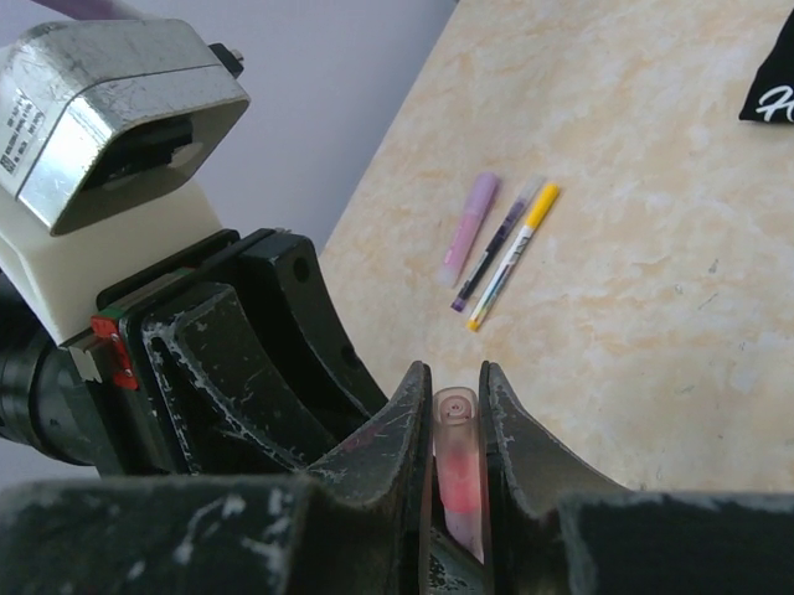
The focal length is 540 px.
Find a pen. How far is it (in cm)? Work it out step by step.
Pixel: (550, 191)
Opposite edges: (471, 329), (554, 184)
Span in pixels = sqrt((554 - 471)^2 + (329 - 184)^2) = 167 px
Real span ≈ 14.1 cm
Depth = focal length * real span / span in pixels = 540 * 14.1 / 167 = 45.6 cm
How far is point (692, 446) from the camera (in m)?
0.302
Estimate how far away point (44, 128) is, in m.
0.102
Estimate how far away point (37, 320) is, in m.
0.167
